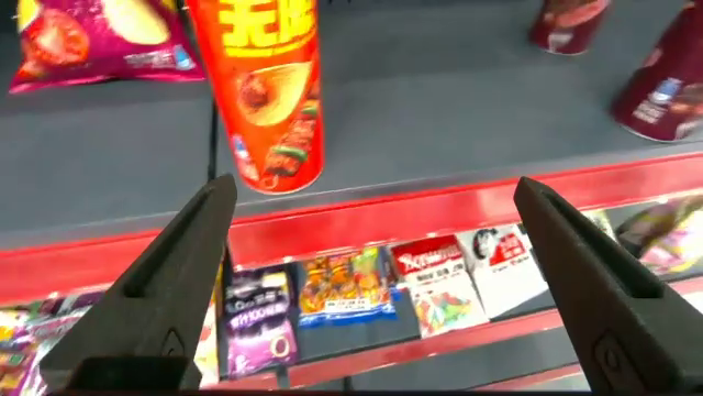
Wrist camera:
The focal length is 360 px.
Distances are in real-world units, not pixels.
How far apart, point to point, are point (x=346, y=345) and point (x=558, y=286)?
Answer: 52.9 centimeters
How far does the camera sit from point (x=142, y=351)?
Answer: 6.8 centimeters
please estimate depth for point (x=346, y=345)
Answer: 58.6 centimeters
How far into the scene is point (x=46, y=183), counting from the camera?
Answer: 25.7 centimeters
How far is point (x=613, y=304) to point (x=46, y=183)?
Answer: 33.4 centimeters
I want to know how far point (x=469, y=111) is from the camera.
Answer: 31.4 centimeters
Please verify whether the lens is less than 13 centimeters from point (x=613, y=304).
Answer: yes
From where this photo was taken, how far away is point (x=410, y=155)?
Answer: 27.5 centimeters
